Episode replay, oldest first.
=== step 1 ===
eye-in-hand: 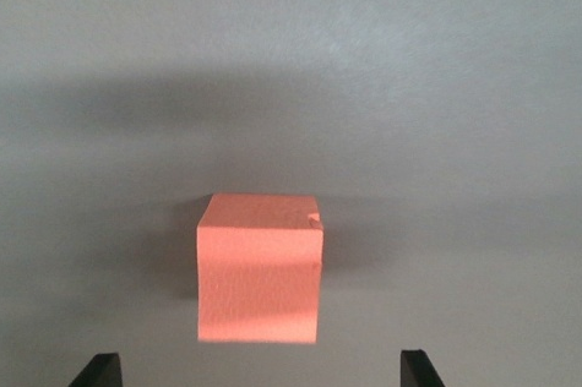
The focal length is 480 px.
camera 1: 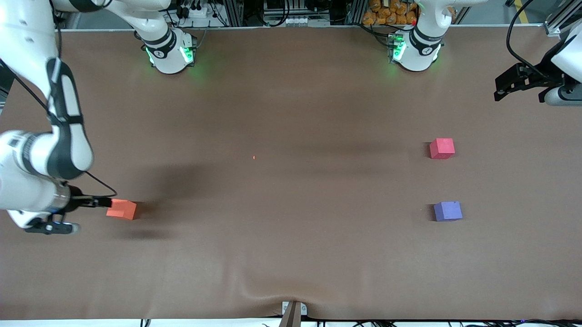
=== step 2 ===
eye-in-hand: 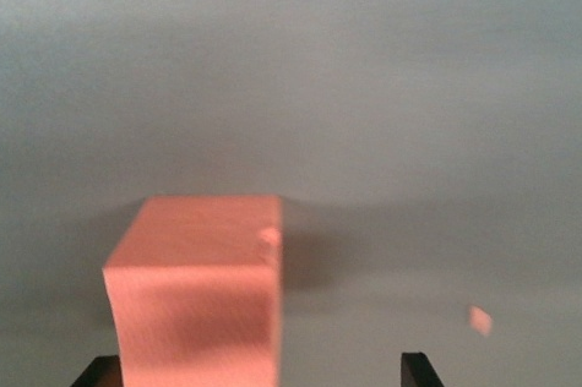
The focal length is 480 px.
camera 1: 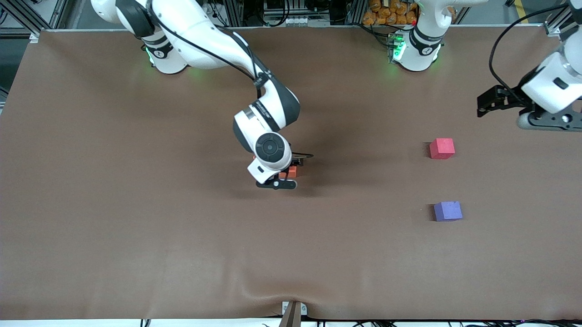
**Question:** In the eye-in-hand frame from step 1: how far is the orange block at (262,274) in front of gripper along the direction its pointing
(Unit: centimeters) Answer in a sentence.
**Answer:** That'd be 6.6cm.

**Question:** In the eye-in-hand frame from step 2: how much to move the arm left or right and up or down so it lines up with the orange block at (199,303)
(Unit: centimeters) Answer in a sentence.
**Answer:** Jog 2.1cm left and 2.1cm up.

